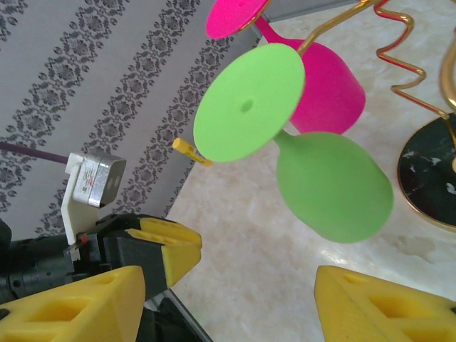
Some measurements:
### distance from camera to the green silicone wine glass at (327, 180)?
7.7 inches.

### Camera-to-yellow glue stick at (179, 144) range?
24.3 inches.

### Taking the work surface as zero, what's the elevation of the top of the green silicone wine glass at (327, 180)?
12.2 inches.

